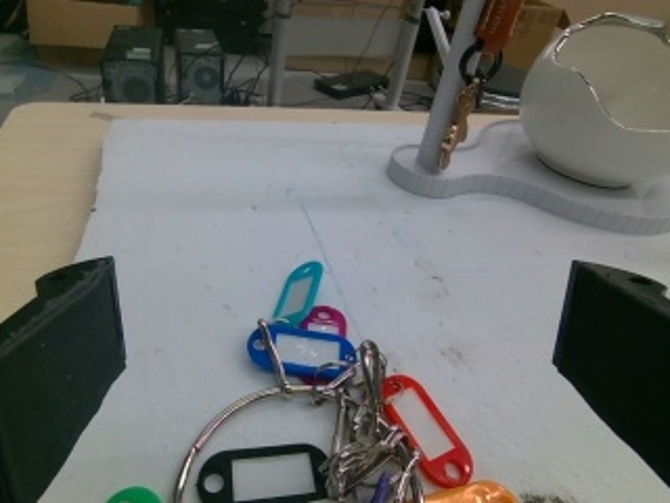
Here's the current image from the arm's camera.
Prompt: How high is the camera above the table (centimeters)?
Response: 16.6 centimeters

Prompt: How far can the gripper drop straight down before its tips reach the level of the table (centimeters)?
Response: 9.1 centimeters

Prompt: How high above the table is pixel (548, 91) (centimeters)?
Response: 7.3 centimeters

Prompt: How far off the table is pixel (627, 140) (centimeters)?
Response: 6.2 centimeters

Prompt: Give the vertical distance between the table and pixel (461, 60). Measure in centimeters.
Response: 9.2 centimeters

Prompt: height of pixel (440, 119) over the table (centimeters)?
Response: 5.1 centimeters

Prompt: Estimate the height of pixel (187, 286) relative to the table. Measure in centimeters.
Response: 0.0 centimeters

